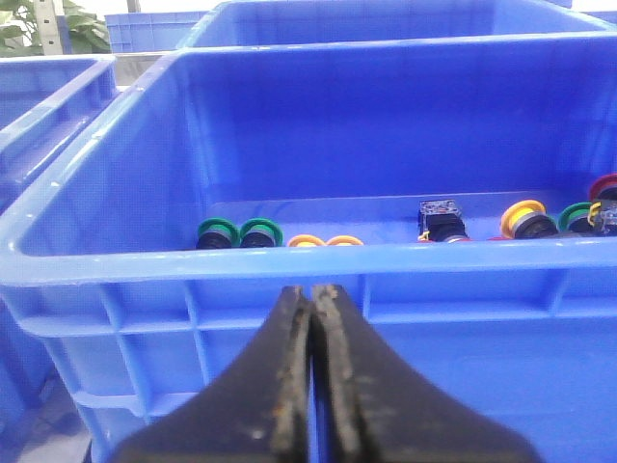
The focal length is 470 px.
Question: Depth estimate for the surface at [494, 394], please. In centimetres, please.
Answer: 21.0 cm.

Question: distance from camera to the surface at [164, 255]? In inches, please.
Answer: Looks like 6.8 in.

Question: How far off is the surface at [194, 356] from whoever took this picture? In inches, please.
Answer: Roughly 7.7 in from the viewpoint.

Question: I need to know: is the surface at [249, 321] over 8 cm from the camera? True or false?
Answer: true

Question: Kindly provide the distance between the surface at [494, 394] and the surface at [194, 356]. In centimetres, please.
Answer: Somewhere around 13.1 cm.

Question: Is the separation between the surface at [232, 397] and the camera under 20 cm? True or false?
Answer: true

